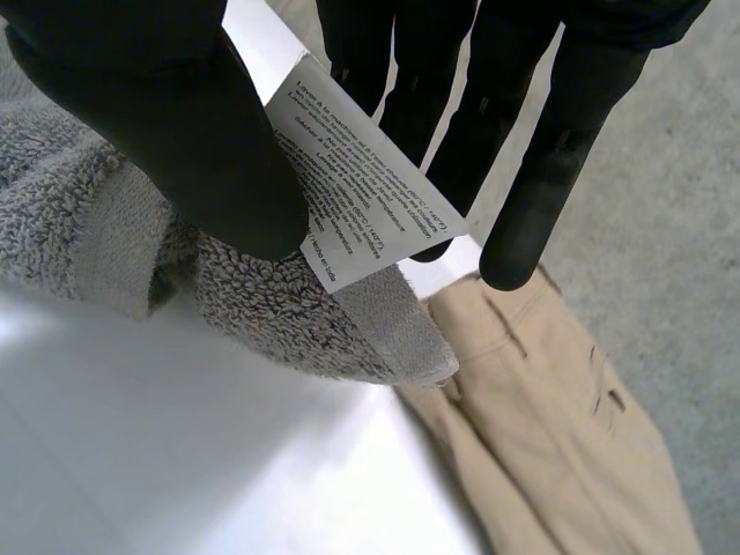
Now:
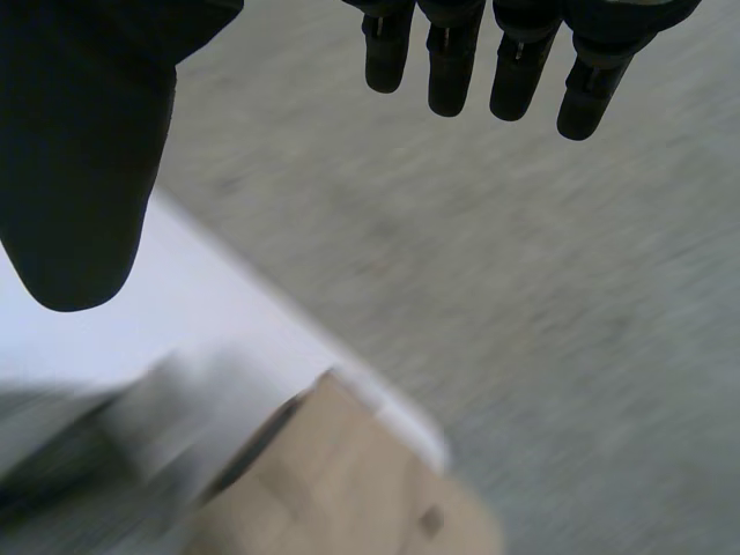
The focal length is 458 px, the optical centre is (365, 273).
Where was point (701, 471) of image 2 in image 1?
out of view
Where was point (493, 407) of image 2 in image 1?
[648, 352]
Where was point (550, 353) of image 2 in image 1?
[734, 302]
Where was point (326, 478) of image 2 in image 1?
[525, 317]
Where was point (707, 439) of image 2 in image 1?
out of view
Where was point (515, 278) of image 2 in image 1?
[706, 211]
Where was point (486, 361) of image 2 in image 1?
[651, 300]
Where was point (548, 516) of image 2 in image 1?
[690, 483]
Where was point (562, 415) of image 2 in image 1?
[733, 375]
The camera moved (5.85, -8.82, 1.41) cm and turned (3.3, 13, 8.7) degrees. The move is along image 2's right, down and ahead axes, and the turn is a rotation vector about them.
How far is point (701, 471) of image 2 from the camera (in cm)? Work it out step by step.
Same point in image 1: out of view, so can't triangulate
Depth by eye ≈ 56.2 cm
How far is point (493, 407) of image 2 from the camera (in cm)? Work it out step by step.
Same point in image 1: (648, 352)
Lens distortion: small
With the camera's turn undone = (648, 352) rotated by (-3.3, -13, -8.7) degrees = (531, 337)
Shift in y = 337 − 407 = -70 px
Pixels from centre = 337 − 273 = 64 px
Depth = (focal length × move down − pixels from centre × move ahead) ÷ shift = (458 × (-8.82) − 64 × 1.41) ÷ (-70) = (-4039.56 − 90.24) ÷ (-70) = -4129.8 ÷ (-70) = 59.0 cm
